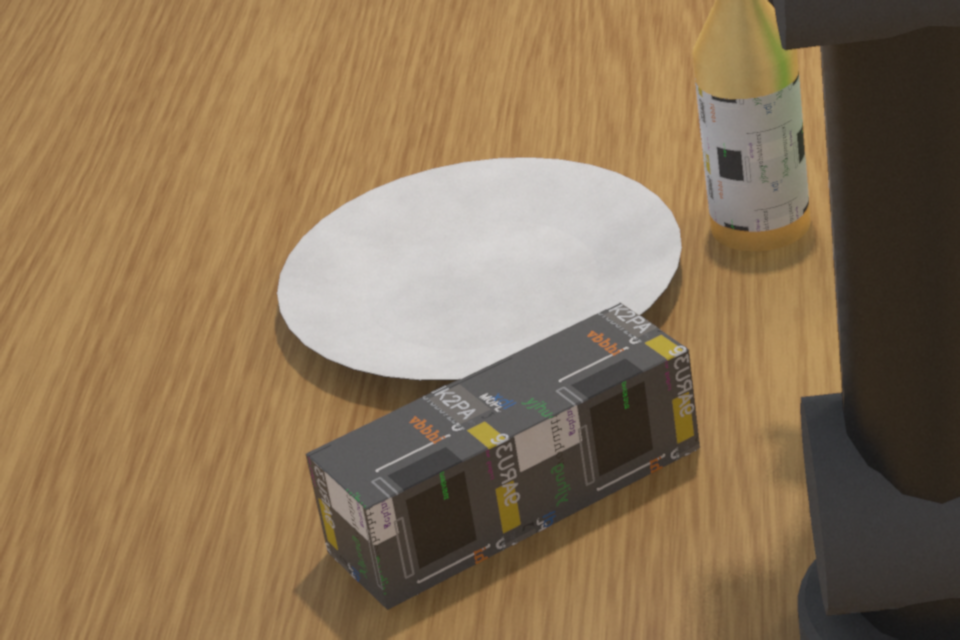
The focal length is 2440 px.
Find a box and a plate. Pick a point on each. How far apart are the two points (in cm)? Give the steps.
Box: at (504, 453), depth ≈ 131.7 cm
Plate: at (474, 264), depth ≈ 159.2 cm
Gap in the image plane ≈ 10.9 cm
Depth gap = 159.2 - 131.7 = 27.5 cm
Distance = √(gap in the image plane² + depth gap²) = √(10.9² + 27.5²) = 29.6 cm
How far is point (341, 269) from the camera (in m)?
1.60
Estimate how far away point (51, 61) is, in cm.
194.4
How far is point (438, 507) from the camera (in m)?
1.31
